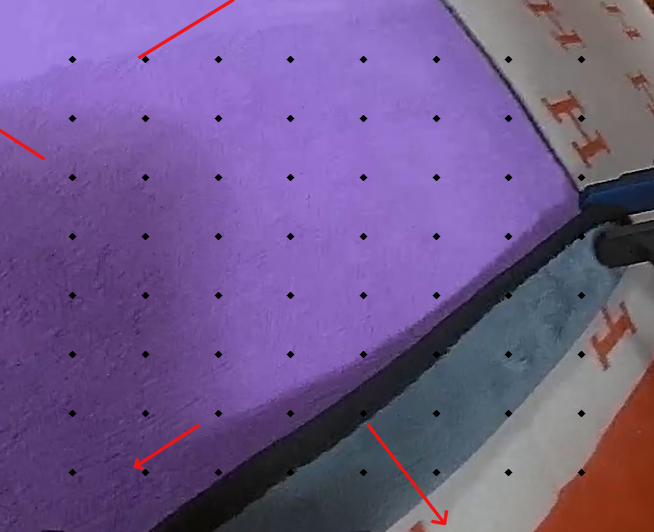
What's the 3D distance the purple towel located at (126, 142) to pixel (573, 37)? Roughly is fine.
35 cm

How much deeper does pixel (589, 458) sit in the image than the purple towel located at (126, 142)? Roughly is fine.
5 cm

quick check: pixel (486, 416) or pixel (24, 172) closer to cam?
pixel (24, 172)

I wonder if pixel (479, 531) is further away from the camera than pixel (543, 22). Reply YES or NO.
NO

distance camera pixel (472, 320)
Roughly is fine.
19 cm

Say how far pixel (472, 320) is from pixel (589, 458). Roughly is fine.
9 cm

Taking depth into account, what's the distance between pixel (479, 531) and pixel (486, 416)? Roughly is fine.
4 cm

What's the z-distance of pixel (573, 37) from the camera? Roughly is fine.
39 cm

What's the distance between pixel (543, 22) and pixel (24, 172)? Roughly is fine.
35 cm

